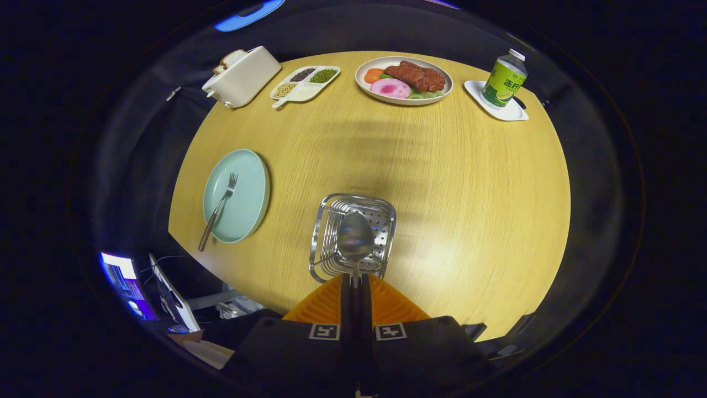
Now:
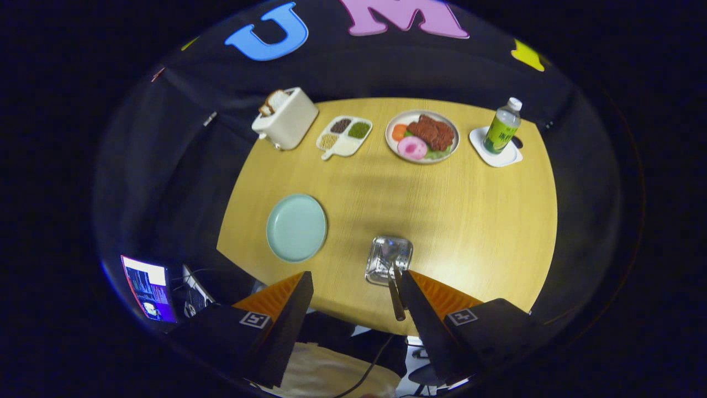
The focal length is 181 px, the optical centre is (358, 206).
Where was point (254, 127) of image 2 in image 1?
[204, 87]
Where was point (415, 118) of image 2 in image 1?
[395, 64]
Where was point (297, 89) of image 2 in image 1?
[258, 48]
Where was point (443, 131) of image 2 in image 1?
[431, 75]
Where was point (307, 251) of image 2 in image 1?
[246, 225]
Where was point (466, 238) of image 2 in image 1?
[472, 205]
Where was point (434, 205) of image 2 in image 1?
[424, 156]
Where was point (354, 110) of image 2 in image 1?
[322, 61]
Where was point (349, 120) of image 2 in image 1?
[313, 69]
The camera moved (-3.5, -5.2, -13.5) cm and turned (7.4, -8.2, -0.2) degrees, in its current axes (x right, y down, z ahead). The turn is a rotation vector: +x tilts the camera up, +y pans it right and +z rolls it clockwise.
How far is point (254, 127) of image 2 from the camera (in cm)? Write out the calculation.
In image 1: (204, 87)
Lens distortion: too large to triangulate
Depth by eye ≈ 46.6 cm
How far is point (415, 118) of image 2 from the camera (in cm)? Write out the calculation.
In image 1: (395, 64)
Lens distortion: too large to triangulate
Depth by eye ≈ 46.2 cm
